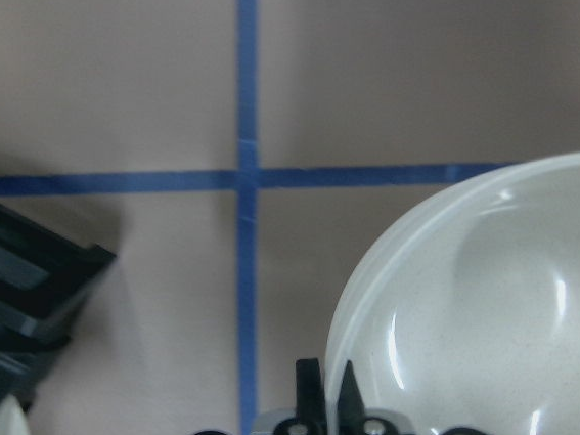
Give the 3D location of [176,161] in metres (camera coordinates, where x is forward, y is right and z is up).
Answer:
(0.232, -0.056, 0.028)

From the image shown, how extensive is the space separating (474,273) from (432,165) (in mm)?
60

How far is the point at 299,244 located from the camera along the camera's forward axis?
250 millimetres

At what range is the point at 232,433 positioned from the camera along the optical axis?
0.271 m

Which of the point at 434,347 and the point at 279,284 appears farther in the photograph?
the point at 279,284

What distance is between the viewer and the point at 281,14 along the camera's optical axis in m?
0.223

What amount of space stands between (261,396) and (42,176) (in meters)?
0.164

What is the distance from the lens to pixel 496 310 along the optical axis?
21.7 cm

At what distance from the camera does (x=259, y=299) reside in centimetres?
25.4

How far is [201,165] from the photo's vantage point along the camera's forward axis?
0.234 metres

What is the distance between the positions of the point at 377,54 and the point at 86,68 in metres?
0.139

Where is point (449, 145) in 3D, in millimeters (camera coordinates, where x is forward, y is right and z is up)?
(248, 83, 37)

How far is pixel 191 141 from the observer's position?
0.231 metres

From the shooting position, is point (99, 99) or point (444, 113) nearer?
point (99, 99)

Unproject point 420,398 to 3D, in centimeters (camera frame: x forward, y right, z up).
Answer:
(22.4, 6.2, -8.6)

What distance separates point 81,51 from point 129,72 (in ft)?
0.075

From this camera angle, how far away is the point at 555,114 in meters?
0.252

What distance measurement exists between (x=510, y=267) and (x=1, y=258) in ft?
0.733

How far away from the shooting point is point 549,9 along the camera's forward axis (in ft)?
0.787

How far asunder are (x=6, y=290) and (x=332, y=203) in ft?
0.495

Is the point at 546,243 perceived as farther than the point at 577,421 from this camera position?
Yes
